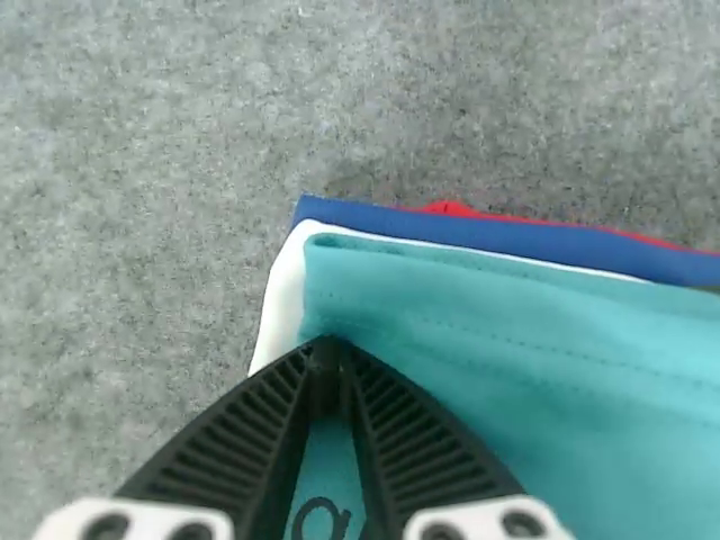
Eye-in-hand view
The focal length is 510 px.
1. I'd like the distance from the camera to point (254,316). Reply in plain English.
Somewhere near 6.4 in.
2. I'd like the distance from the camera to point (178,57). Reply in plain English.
Somewhere near 6.6 in.
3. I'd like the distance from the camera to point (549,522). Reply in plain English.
Somewhere near 2.9 in.
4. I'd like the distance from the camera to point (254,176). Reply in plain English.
Somewhere near 6.6 in.
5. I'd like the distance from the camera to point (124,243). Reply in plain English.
Somewhere near 6.4 in.
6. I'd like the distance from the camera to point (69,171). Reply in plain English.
Somewhere near 6.4 in.
